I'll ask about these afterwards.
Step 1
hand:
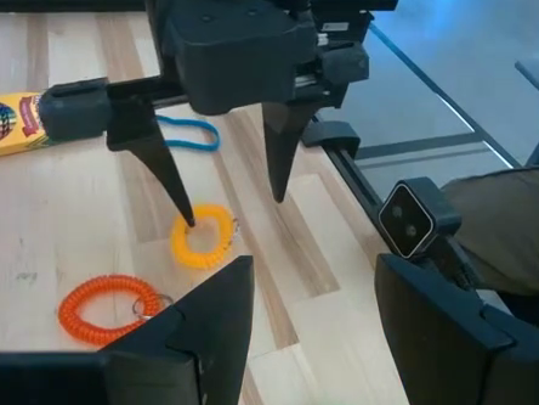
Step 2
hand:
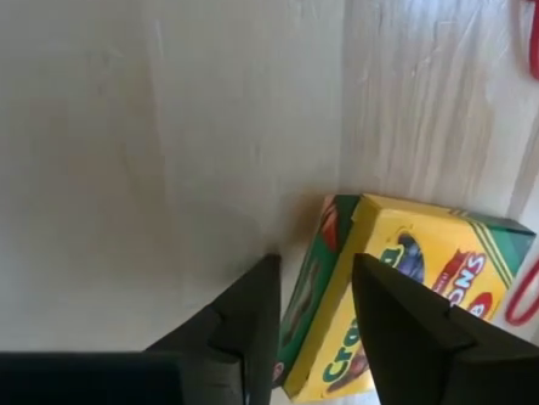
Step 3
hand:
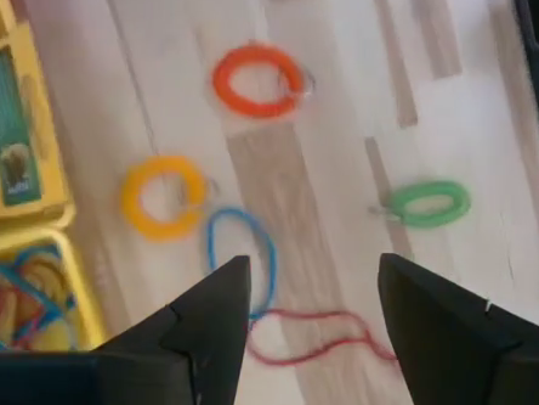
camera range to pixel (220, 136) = 0.25 metres
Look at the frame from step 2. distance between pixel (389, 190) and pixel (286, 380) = 0.06 metres
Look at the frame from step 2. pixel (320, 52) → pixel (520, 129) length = 0.09 metres
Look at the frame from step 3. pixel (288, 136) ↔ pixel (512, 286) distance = 0.21 metres
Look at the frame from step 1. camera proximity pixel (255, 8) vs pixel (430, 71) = Pixel (255, 8)
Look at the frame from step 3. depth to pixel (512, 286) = 0.29 metres
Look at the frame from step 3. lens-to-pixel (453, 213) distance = 0.27 metres
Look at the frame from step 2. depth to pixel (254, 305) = 0.07 metres
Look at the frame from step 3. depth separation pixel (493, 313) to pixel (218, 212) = 0.18 metres
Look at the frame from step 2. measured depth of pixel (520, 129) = 0.13 metres
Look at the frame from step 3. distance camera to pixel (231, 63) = 0.25 metres
